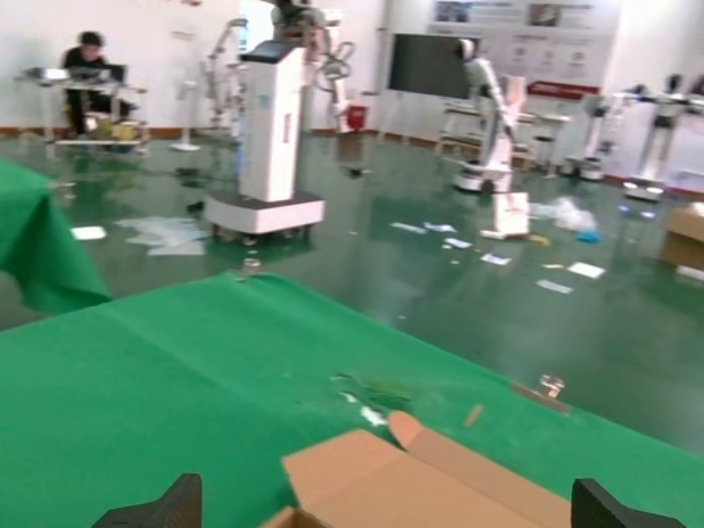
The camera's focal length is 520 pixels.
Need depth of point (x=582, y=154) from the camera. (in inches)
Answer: It's about 230.2 in away.
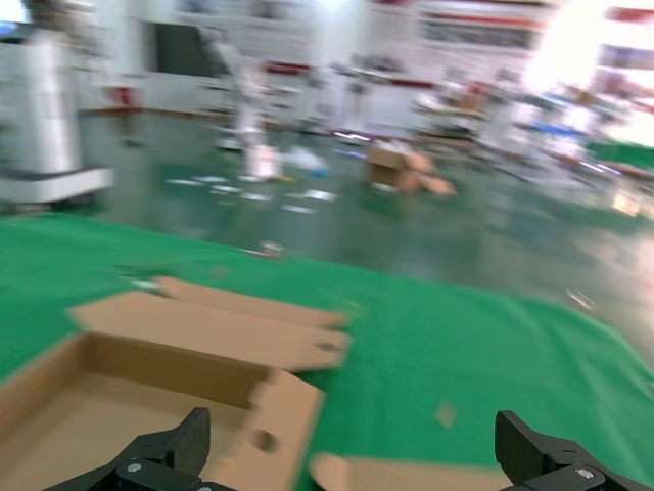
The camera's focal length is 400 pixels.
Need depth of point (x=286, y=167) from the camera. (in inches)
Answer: It's about 174.4 in away.
